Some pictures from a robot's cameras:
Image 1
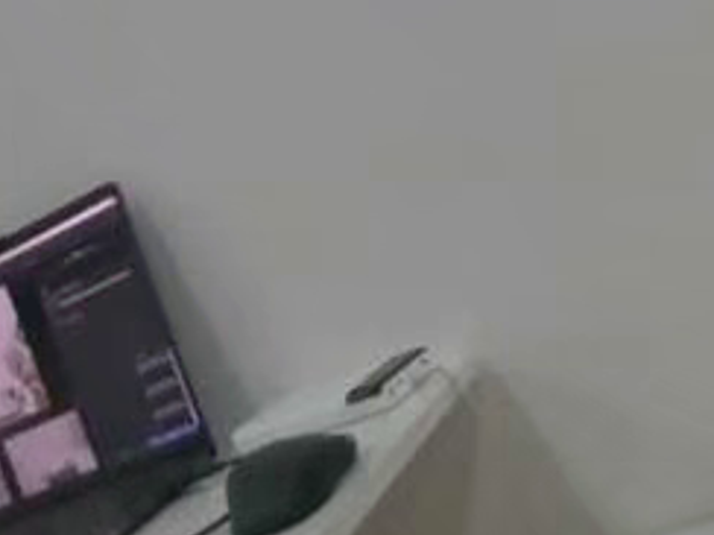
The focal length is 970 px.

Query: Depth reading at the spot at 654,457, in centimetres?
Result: About 74.7 cm from the camera.
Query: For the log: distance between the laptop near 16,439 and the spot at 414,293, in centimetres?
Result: That's roughly 41.3 cm.
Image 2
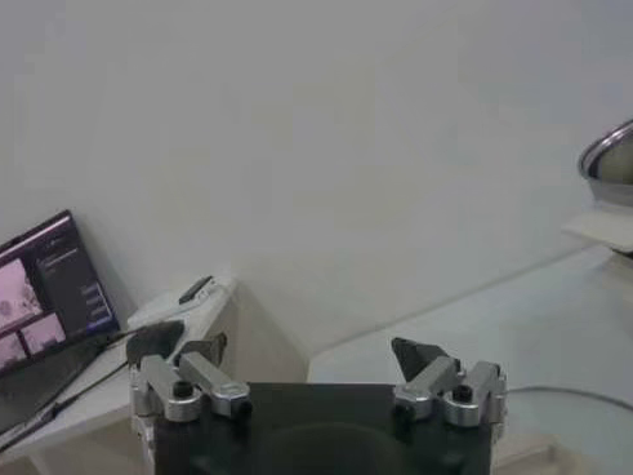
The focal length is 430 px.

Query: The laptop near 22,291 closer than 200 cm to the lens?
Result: yep
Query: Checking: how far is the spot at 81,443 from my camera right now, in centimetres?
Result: 91.7 cm.
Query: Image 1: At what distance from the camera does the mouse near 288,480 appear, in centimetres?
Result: The mouse near 288,480 sits about 58.1 cm away.
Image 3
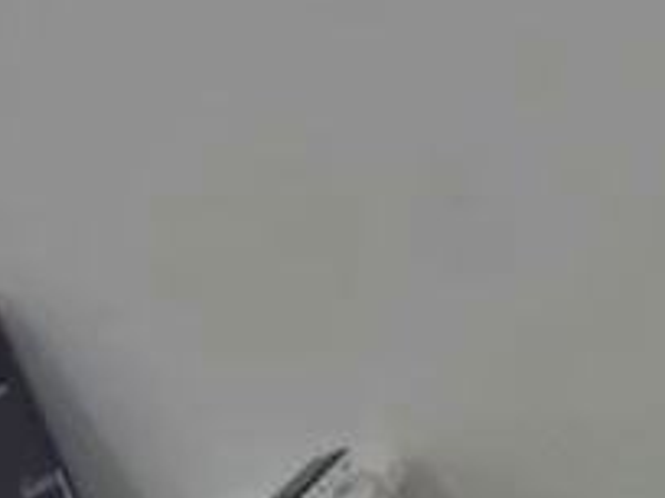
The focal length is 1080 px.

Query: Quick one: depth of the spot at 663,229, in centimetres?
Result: About 69.2 cm.
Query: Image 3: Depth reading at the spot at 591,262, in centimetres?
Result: 71.2 cm from the camera.
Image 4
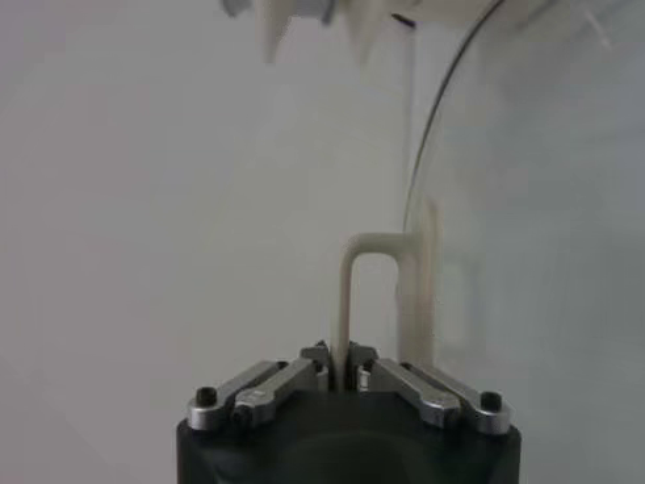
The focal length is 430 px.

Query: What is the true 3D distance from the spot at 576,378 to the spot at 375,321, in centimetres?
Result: Straight line: 35.1 cm.
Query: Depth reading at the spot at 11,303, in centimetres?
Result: 56.3 cm, roughly.
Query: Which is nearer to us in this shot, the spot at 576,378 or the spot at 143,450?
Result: Looks like the spot at 576,378.
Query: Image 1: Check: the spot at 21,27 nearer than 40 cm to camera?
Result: nope
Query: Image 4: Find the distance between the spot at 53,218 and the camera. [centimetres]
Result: Somewhere near 56.1 cm.
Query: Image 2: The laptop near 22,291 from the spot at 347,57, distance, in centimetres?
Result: It comes to 75.5 cm.
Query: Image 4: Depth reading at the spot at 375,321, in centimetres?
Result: Close to 59.8 cm.
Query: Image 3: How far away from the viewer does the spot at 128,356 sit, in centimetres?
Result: That's 84.3 cm.
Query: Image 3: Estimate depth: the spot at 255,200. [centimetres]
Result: Approximately 78.5 cm.
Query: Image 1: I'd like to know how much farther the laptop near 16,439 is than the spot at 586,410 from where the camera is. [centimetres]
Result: That's about 19.5 cm.
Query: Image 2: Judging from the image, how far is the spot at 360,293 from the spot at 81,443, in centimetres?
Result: About 72.1 cm apart.
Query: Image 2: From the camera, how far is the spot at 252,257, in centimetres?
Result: About 77.1 cm from the camera.
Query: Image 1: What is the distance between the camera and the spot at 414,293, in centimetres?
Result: The depth is 80.1 cm.
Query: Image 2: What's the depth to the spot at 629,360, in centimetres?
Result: About 47.4 cm.
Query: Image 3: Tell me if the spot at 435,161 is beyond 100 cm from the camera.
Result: nope
